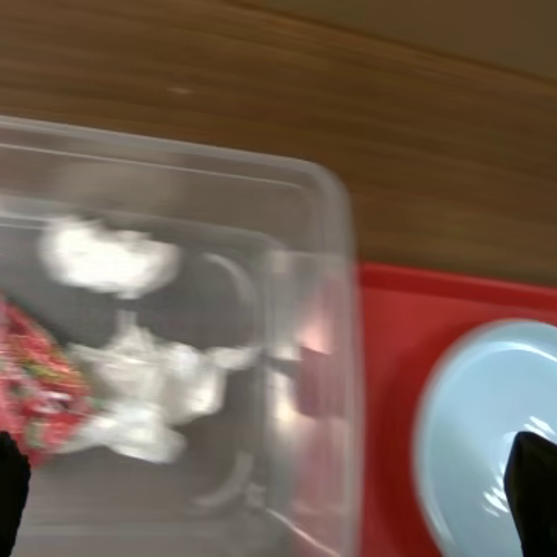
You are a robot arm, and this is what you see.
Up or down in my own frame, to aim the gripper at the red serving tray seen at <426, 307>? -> You'd move down.
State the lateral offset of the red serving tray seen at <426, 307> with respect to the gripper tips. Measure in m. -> Around 0.110 m to the right.
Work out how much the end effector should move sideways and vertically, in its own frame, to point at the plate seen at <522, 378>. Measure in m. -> Aligning the claw with the plate seen at <522, 378> in the gripper's own frame takes 0.179 m to the right and 0.144 m down.
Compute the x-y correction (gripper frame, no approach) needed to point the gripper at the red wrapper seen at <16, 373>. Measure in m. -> Go 0.123 m to the left and 0.077 m down.
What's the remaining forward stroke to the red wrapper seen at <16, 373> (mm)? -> Around 129 mm to go.
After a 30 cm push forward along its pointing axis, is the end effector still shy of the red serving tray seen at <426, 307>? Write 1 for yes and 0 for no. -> 0
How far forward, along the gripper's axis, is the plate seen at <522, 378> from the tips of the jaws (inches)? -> 8.4 in from the fingertips.
